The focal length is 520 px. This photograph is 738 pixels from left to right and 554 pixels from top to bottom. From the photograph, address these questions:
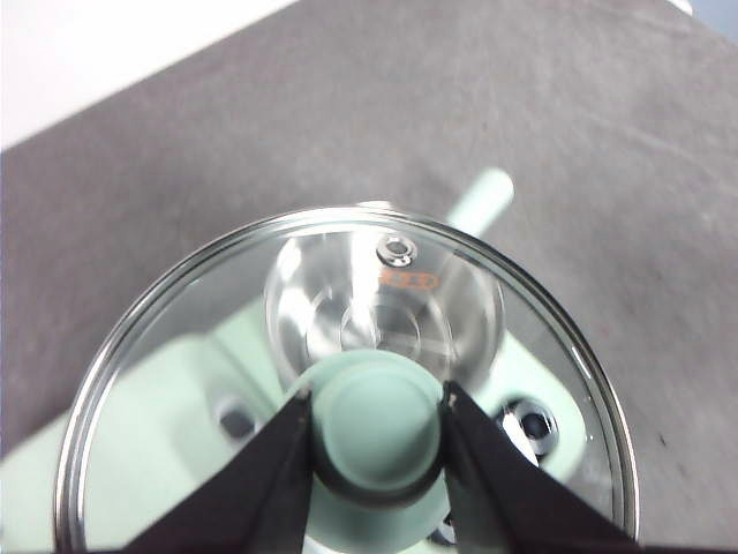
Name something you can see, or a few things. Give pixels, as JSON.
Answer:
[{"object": "glass lid", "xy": [206, 346]}]

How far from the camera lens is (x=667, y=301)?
515 millimetres

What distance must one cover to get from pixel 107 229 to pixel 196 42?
0.240 m

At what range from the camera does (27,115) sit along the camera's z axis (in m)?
0.508

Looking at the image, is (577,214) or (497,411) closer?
(497,411)

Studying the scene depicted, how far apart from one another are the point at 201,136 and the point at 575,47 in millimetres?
470

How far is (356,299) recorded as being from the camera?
0.185m

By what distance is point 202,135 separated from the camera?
0.552m

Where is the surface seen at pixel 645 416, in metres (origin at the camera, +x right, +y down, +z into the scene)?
(0.236, 0.122, 0.464)

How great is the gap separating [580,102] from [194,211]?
455 mm

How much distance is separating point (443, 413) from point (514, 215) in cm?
46.2

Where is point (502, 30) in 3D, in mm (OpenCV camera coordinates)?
(157, -311, 664)

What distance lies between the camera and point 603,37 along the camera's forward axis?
2.211ft

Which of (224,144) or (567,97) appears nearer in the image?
(224,144)

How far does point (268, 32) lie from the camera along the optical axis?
626 millimetres

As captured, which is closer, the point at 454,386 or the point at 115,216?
the point at 454,386

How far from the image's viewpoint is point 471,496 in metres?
0.093

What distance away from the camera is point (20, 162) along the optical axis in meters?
0.520
